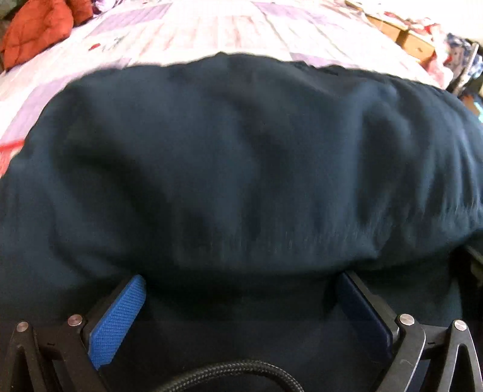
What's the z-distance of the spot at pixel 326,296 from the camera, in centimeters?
about 9.6 centimeters
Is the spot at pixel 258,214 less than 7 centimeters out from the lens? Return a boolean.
false
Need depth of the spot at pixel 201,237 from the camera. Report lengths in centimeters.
about 9.0 centimeters
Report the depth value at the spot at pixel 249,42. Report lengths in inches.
about 10.6 inches
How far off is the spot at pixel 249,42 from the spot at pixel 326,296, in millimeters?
about 388 millimeters
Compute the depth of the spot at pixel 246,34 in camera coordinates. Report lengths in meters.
about 0.284 meters
